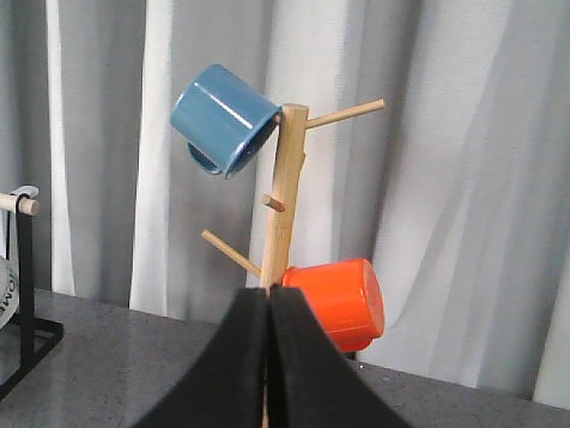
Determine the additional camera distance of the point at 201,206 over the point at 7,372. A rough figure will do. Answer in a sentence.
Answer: My estimate is 10cm.
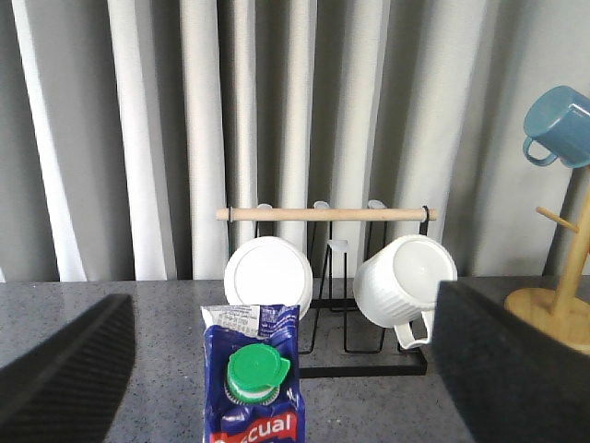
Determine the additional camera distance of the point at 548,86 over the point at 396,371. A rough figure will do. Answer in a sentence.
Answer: My estimate is 10cm.
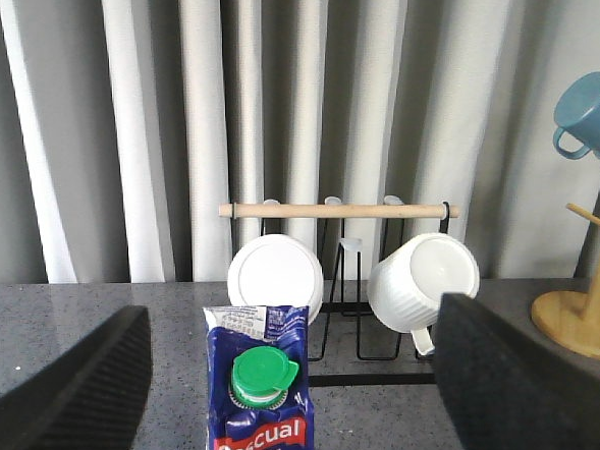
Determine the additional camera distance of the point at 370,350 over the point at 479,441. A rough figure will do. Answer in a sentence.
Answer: My estimate is 47cm.
